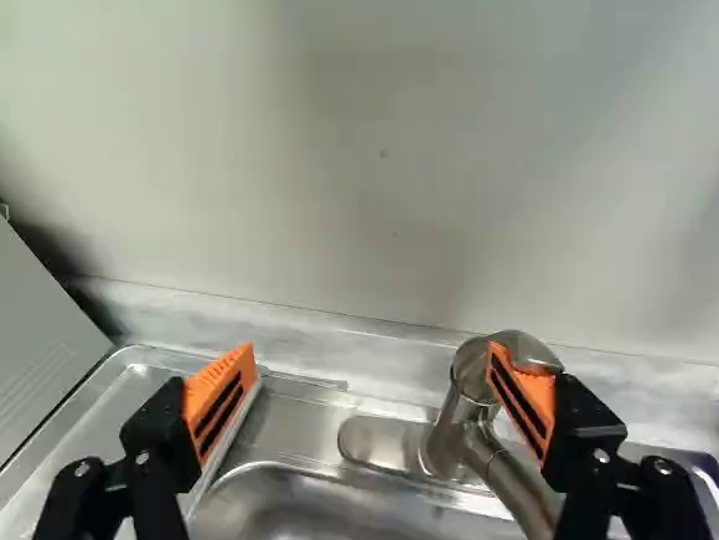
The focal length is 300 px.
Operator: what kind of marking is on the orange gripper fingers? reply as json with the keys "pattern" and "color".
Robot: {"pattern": "stripes", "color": "black"}
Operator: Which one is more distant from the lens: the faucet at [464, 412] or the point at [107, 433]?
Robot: the point at [107, 433]
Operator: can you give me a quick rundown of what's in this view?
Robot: it's a sink area with a metal faucet, set against a plain pale wall. two orange and black gripper fingers reach in from the bottom, and a flat grey panel leans in on the left.
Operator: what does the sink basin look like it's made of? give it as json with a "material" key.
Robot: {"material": "metal"}
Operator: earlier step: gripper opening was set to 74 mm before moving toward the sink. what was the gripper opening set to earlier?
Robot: 74 mm
